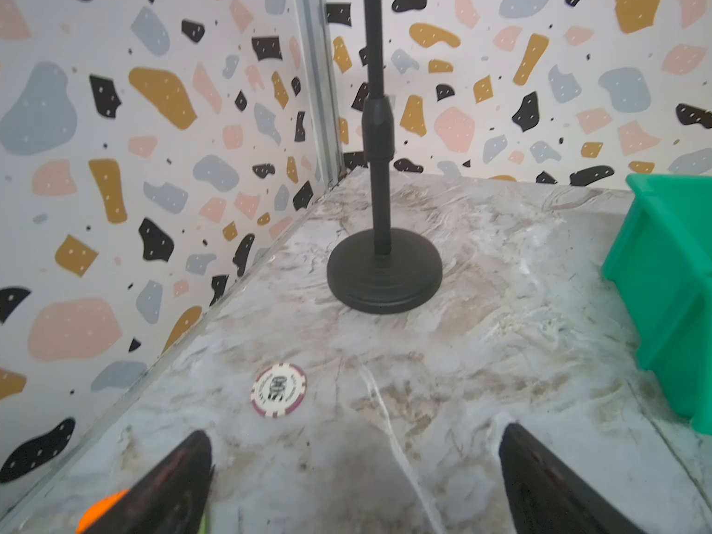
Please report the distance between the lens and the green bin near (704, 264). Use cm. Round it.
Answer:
18 cm from the camera.
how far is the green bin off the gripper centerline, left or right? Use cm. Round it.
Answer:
21 cm to the right, more or less.
